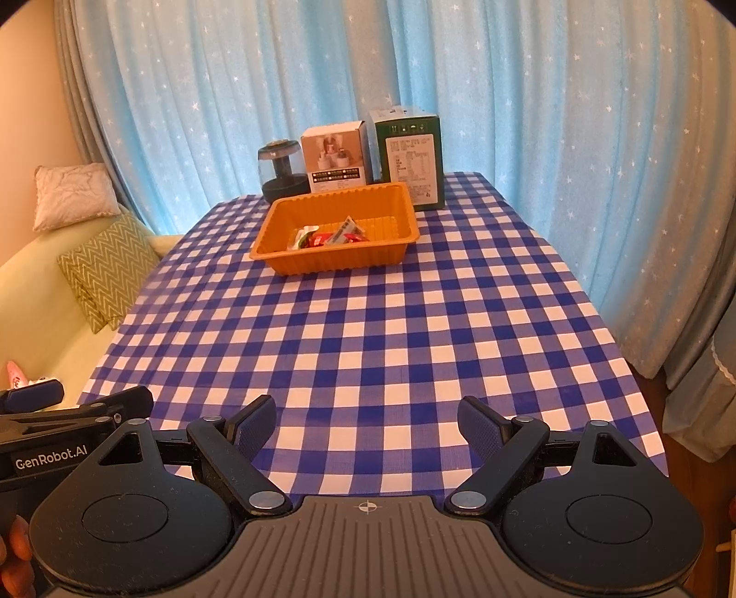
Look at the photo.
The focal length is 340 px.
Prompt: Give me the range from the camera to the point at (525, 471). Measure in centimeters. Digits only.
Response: 6.6

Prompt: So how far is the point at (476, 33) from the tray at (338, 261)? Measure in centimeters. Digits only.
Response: 70.5

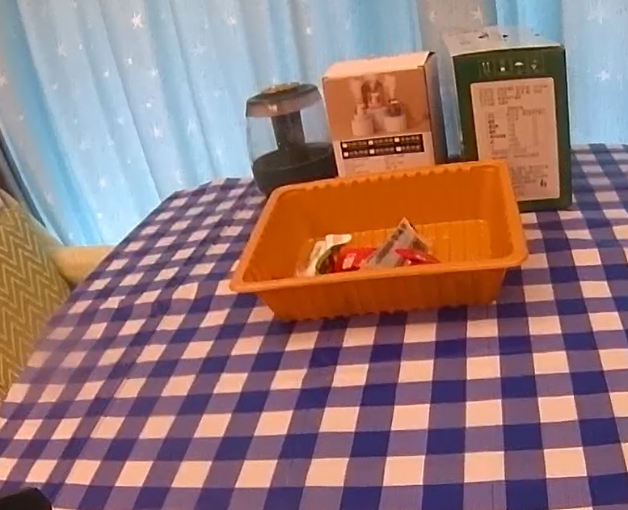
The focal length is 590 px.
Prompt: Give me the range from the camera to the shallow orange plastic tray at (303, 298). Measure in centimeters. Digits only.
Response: 57.9

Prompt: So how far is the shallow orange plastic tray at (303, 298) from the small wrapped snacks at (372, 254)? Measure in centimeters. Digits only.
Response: 9.6

